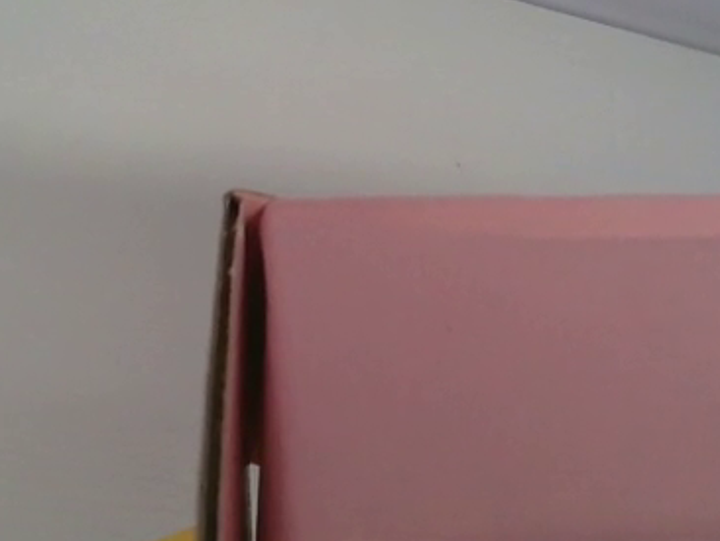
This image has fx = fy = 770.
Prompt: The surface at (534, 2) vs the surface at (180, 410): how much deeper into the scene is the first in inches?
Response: approx. 13.1 inches

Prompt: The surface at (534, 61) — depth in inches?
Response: approx. 20.0 inches

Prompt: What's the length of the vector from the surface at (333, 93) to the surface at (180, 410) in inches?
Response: approx. 8.0 inches

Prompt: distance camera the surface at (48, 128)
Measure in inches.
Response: approx. 12.4 inches

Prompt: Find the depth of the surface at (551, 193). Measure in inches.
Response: approx. 17.1 inches

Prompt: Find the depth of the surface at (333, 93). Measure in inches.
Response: approx. 16.0 inches

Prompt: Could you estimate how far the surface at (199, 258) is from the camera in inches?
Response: approx. 12.3 inches

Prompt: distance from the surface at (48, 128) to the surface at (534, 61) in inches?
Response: approx. 12.5 inches

